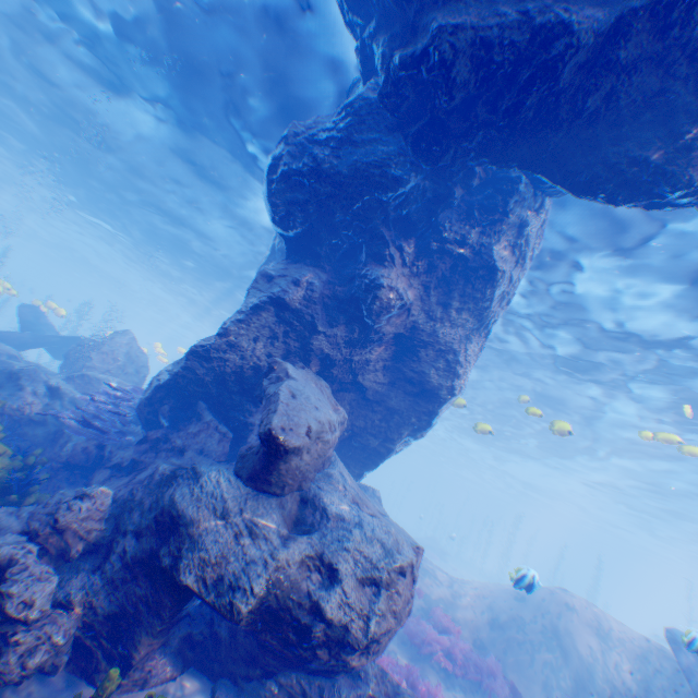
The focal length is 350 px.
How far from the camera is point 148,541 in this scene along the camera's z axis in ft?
15.7

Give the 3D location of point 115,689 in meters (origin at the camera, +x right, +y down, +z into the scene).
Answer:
(-2.80, 4.08, 4.18)

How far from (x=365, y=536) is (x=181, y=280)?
33.3 meters

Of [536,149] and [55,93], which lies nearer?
[536,149]

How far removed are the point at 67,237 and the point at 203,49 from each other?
123 ft

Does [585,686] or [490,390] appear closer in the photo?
[585,686]

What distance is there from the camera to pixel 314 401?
663 centimetres

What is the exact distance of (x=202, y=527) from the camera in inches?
183

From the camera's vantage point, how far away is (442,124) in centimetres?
627

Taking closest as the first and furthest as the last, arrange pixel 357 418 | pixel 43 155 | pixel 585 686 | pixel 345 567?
pixel 345 567 < pixel 357 418 < pixel 585 686 < pixel 43 155

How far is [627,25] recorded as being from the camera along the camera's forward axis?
4332 mm

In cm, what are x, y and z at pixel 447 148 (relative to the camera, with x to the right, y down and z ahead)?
(184, -372, 649)

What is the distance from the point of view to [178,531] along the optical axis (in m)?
4.68

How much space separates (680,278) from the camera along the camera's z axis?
10148mm

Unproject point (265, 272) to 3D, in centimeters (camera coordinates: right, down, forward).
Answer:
(-201, -186, 842)

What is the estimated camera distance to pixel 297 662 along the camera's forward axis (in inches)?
192

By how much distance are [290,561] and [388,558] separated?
1.59 m

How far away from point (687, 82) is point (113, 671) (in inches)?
396

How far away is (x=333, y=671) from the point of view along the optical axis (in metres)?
5.06

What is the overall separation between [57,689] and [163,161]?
1853cm

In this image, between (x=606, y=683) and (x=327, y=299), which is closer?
(x=327, y=299)

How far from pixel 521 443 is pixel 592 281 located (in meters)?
24.5

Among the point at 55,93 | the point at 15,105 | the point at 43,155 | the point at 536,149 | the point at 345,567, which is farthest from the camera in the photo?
the point at 43,155
